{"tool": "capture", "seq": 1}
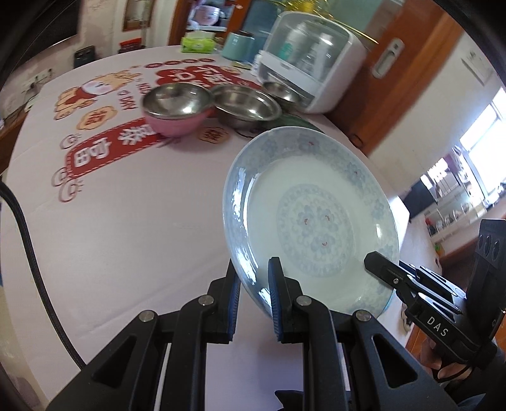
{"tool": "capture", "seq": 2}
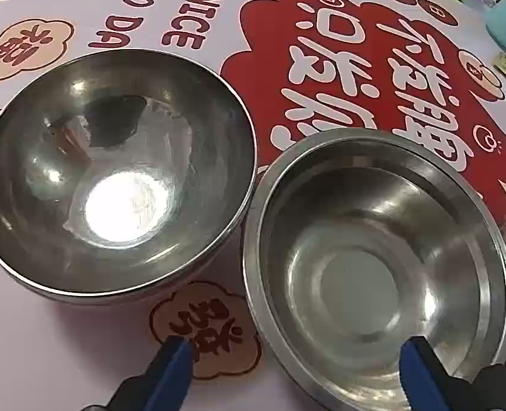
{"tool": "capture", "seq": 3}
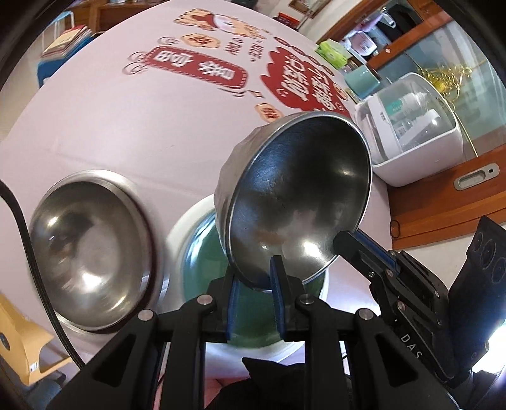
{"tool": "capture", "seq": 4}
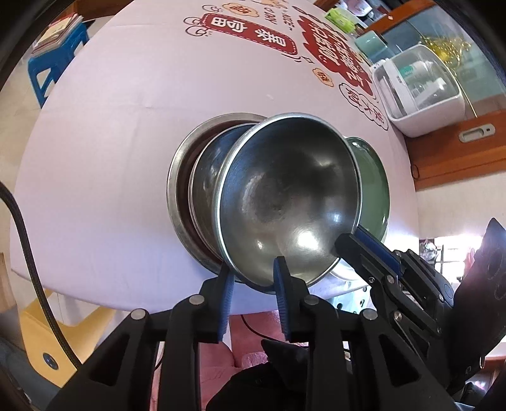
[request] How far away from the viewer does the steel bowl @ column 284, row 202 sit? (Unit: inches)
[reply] 5.5 inches
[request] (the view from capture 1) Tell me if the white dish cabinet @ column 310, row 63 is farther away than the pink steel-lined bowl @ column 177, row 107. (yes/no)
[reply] Yes
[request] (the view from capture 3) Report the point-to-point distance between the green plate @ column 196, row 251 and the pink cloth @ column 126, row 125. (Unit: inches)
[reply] 7.5 inches
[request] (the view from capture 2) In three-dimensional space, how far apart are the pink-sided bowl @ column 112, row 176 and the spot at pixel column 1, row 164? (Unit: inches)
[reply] 2.1 inches
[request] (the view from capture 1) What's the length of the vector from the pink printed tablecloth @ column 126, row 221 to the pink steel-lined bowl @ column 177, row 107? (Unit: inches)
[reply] 8.4 inches
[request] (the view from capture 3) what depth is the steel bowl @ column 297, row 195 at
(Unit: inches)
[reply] 5.6 inches
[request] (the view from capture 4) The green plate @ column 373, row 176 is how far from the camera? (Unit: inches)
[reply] 10.5 inches
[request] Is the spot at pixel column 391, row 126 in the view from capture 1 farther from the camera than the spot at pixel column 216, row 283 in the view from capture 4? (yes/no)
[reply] Yes
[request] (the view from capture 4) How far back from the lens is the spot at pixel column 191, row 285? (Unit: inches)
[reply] 7.0 inches
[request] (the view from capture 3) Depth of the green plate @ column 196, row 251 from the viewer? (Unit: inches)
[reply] 6.8 inches
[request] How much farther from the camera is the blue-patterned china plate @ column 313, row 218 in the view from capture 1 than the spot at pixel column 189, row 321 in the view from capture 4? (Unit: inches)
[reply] 3.7 inches
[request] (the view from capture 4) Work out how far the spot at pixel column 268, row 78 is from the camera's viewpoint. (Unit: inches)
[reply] 9.8 inches
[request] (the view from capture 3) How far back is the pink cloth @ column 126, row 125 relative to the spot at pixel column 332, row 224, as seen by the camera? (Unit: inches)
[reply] 2.0 inches
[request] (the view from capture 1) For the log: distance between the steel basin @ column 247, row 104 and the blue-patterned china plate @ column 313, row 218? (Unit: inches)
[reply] 13.6 inches
